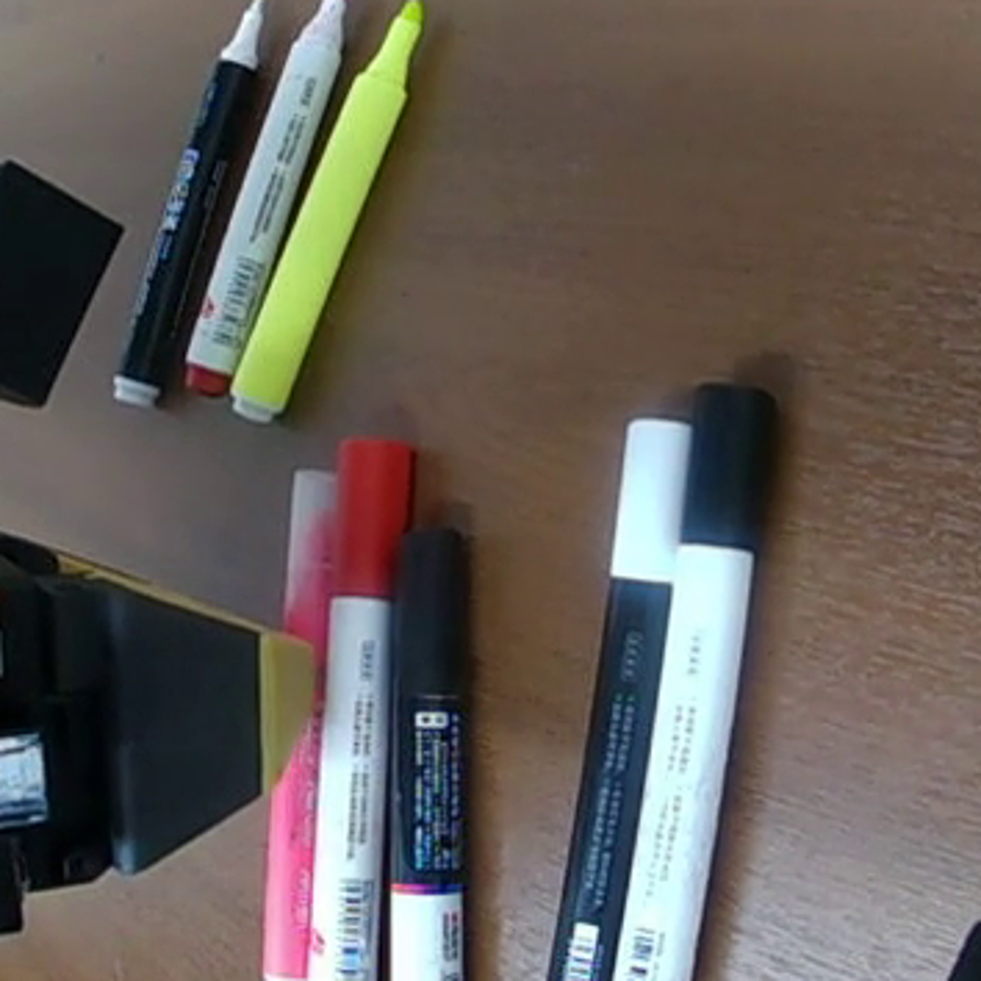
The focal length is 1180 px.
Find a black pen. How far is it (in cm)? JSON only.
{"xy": [162, 303], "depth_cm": 35.3}
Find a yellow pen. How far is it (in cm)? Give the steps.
Position in the image: (300, 286)
Opposite edges: (249, 416), (413, 1)
Apparent size = sqrt((413 - 249)^2 + (416 - 1)^2) = 446 px
Physical size ≈ 12.3 cm
Distance = focal length * physical size / apparent size = 1180 * 12.3 / 446 = 32.5 cm
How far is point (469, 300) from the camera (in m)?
0.286
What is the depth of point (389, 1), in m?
0.335
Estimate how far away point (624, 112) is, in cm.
26.8
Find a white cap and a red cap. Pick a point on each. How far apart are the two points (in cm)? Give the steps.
White cap: at (655, 461), depth ≈ 22.7 cm
Red cap: at (369, 469), depth ≈ 27.7 cm
Offset across the image ≈ 6.1 cm
Depth offset = 27.7 - 22.7 = 5.0 cm
Straight-line distance = sqrt(offset across the image^2 + depth offset^2) = sqrt(6.1^2 + 5.0^2) = 7.9 cm
